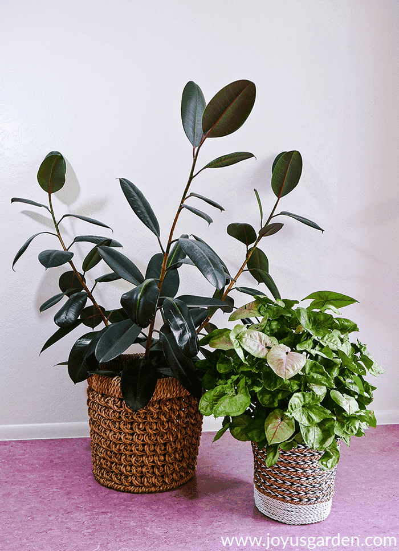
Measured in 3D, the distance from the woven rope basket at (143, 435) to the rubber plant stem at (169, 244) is 1.9 ft.
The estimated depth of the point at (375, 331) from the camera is 8.8 ft.
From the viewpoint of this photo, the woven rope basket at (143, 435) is 6.7 ft away.
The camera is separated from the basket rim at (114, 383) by 6.7 ft.
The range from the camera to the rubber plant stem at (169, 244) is 6.4 ft.
